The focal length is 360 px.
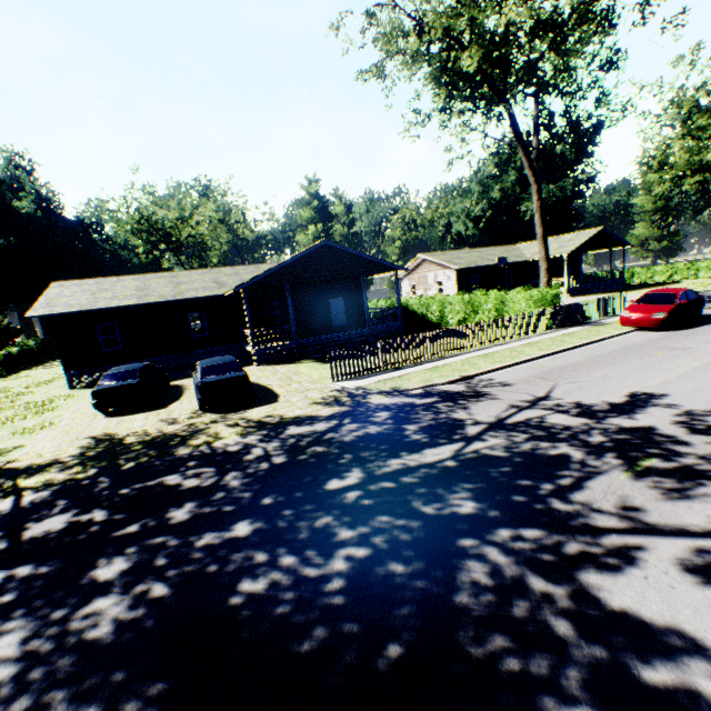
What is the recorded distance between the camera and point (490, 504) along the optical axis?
5523mm

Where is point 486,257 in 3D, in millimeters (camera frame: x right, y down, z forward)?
(14561, -10967, 39656)

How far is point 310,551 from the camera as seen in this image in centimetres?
503

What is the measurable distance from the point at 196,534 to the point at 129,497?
252 centimetres

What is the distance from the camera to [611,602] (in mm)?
3717

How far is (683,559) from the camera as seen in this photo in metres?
4.12

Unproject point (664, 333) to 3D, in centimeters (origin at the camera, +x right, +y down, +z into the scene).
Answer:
(1341, -94, 1541)

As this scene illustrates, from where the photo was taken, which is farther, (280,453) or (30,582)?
(280,453)

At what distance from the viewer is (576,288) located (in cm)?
3744

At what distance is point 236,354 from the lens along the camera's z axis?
1058 inches

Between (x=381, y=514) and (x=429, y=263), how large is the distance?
37435 mm

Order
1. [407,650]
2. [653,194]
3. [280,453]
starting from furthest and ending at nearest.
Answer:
[653,194] > [280,453] > [407,650]

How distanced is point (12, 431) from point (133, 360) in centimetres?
904

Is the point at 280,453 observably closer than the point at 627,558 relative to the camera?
No

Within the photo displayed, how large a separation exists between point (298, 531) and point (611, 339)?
16.3m

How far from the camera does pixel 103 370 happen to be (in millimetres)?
21594

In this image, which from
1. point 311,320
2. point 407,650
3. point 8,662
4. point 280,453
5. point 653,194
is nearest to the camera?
point 407,650

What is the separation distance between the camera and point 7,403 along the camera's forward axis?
63.4 feet

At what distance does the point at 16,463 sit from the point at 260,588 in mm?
9966

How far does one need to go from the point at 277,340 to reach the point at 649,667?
2246 centimetres

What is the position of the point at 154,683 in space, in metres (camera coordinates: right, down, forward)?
(-1.97, 3.23, 3.49)

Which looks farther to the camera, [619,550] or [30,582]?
[30,582]

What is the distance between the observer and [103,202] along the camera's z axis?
5128cm
